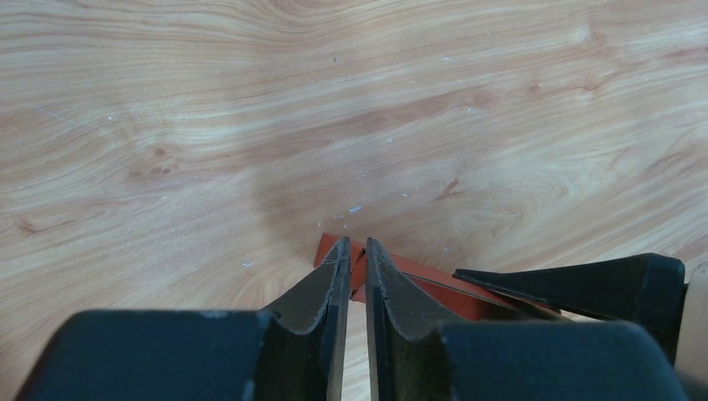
farther item, pixel x=210, y=59 vs pixel x=430, y=136	pixel x=430, y=136
closer: pixel x=152, y=74 or pixel x=442, y=63	pixel x=152, y=74
estimated 3D distance, pixel x=691, y=268 to pixel x=442, y=63 (cm)	34
camera-to-pixel x=441, y=42 distance (cm)	26
pixel x=691, y=268 observed depth (cm)	36
pixel x=174, y=169 depth (cm)	21
est. distance pixel x=441, y=42 to pixel x=174, y=169 (cm)	20
